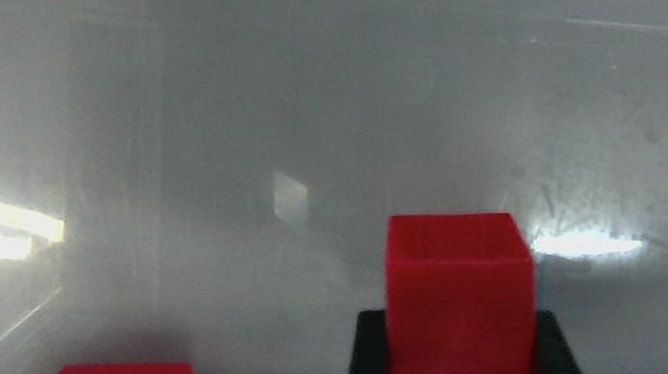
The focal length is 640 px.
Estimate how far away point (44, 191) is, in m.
0.180
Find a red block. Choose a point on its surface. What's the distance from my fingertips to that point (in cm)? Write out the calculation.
Where the fingertips would meet: at (462, 343), depth ≈ 16.0 cm
Red block: at (459, 315), depth ≈ 13.9 cm
Ahead = object depth − fingertip depth = 13.9 − 16.0 = -2.1 cm
Right of the fingertips ≈ -0.2 cm
Down from the fingertips ≈ -1.4 cm
Distance = √(ahead² + right² + down²) = √((-2.1)² + (-0.2)² + (-1.4)²) = 2.5 cm
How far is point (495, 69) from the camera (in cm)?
18.1
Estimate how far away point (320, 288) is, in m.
0.187
